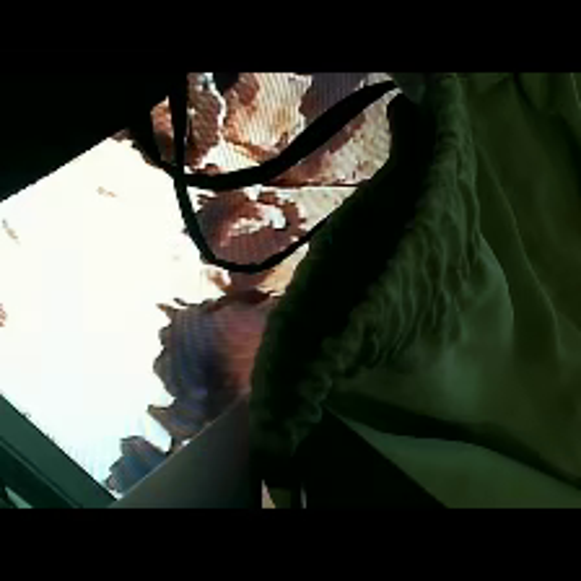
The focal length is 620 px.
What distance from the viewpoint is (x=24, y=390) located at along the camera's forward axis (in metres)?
0.228

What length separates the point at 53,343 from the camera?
229 mm

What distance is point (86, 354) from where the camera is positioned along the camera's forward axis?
23.5 cm

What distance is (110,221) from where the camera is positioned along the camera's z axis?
229mm

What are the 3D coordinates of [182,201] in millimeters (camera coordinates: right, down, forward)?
(-34, -38, 239)

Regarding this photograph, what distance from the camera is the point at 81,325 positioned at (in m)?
0.232

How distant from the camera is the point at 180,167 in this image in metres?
0.236

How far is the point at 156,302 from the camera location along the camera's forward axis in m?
0.242

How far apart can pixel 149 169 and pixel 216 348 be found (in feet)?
0.249

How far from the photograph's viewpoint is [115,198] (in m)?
0.228

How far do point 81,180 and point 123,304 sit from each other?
0.159 feet

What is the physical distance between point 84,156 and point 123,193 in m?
0.018

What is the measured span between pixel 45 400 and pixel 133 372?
0.034 metres

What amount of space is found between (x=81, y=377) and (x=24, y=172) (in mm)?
78

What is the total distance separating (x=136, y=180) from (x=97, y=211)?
0.060 feet

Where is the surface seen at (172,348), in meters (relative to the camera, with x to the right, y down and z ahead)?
(-0.039, 0.019, 0.248)

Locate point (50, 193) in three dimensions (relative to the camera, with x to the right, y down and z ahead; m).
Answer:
(-0.077, -0.038, 0.218)

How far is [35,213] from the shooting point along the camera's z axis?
0.714ft
